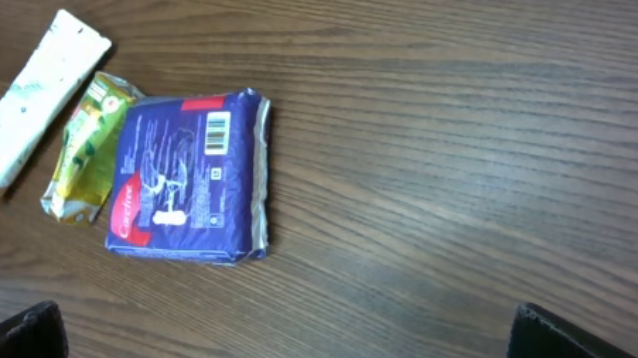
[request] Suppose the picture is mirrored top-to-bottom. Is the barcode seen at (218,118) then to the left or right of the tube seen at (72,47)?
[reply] right
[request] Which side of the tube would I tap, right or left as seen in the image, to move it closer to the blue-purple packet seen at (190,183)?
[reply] left
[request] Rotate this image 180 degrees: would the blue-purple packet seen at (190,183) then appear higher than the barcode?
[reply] yes
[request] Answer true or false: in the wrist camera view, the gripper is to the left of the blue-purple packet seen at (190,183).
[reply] false
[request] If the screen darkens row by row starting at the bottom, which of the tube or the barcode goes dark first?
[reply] the barcode
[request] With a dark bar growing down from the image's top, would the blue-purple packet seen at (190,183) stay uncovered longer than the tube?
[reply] yes
